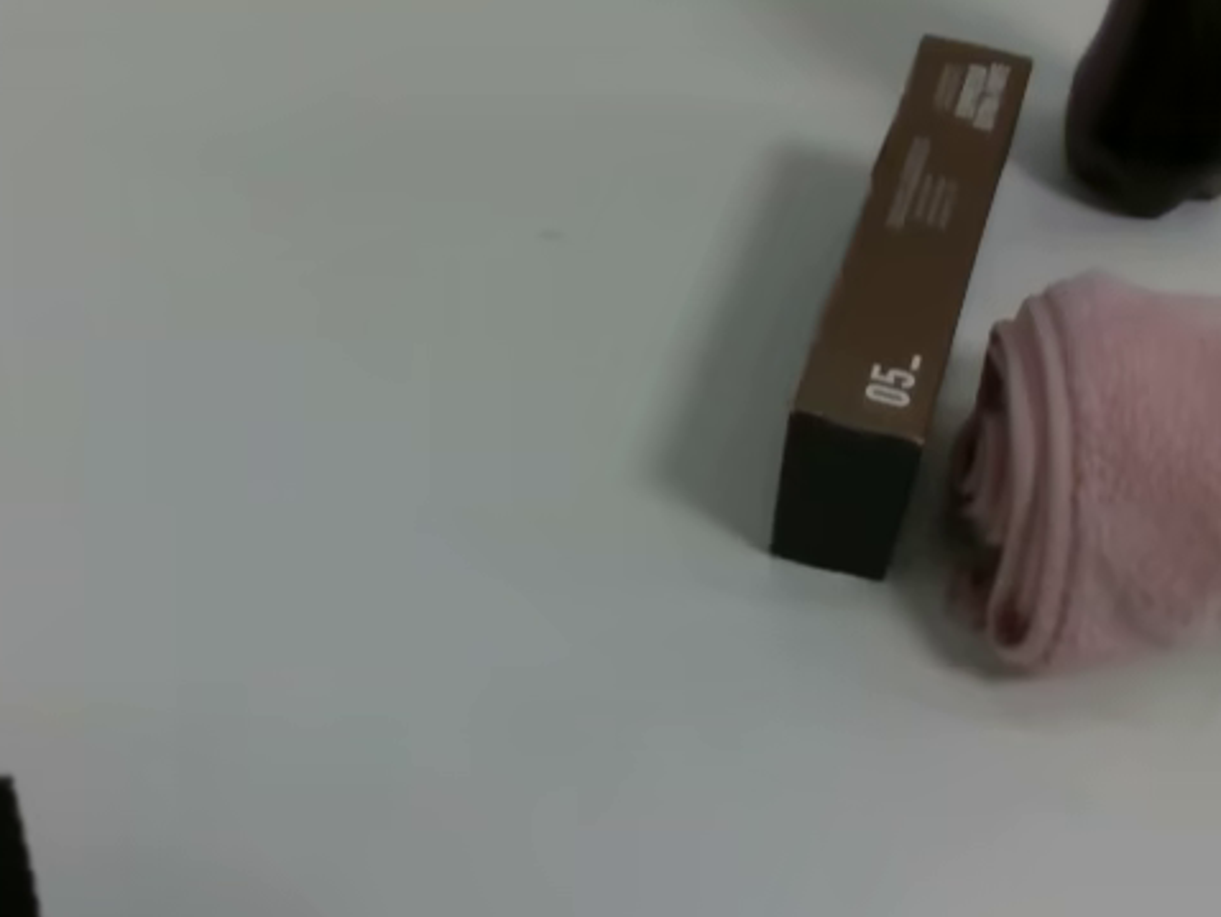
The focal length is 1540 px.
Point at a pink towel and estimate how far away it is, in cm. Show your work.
Position in the image: (1122, 476)
Edges: (1117, 279), (1126, 654)
Span in pixels = √((1126 - 1117)² + (654 - 279)²) = 375 px
Real span ≈ 9.1 cm
Depth = focal length × real span / span in pixels = 1540 × 9.1 / 375 = 37.4 cm
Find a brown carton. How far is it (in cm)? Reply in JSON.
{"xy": [862, 412], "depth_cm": 37.2}
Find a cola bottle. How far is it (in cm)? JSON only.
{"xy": [1173, 103], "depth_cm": 45.8}
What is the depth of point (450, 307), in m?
0.481
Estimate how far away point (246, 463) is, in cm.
44.7
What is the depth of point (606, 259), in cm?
49.2
